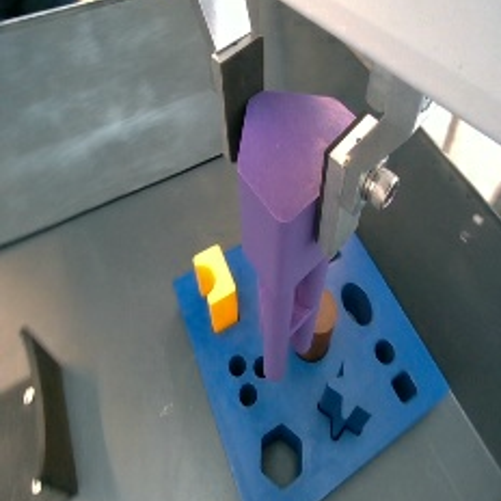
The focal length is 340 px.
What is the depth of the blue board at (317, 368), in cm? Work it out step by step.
Real size ≈ 23.5 cm
Edges: (210, 403), (417, 336)
Size in pixels = √((417 − 210)² + (403 − 336)²) = 218 px
Distance from the camera = focal length × real size / size in pixels = 340 × 23.5 / 218 = 36.7 cm
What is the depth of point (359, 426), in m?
0.316
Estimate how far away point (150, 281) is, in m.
0.459
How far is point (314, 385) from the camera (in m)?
0.353
